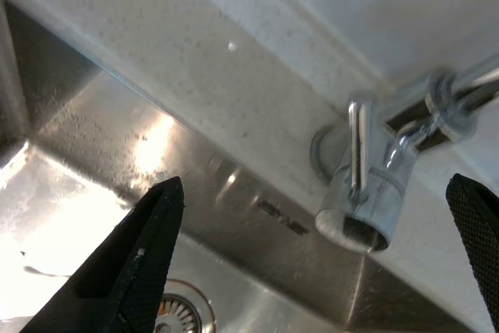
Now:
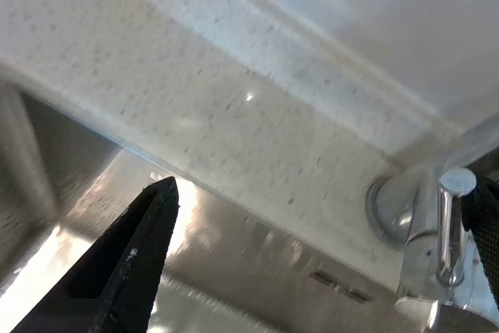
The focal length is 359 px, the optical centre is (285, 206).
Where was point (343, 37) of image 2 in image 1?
out of view
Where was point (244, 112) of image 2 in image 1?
[213, 50]
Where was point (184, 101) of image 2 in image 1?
[158, 32]
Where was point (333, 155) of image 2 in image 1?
[287, 101]
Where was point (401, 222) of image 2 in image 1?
[338, 165]
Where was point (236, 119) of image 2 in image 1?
[204, 56]
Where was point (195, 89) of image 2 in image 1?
[169, 23]
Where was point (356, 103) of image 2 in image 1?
[313, 57]
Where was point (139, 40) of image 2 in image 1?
out of view
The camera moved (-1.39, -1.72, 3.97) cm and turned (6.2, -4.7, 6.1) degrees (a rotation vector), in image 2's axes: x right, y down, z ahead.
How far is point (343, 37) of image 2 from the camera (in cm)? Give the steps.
Match in image 1: out of view, so can't triangulate
Estimated depth ≈ 20.5 cm
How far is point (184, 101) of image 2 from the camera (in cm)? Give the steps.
Match in image 1: (158, 32)
Lens distortion: small
Without the rotation = (158, 32) rotated by (-6.2, 4.7, -6.1) degrees = (180, 93)
Disparity in y = 93 - 101 = -8 px, too small to triangulate
Estimated depth ≈ 20.6 cm
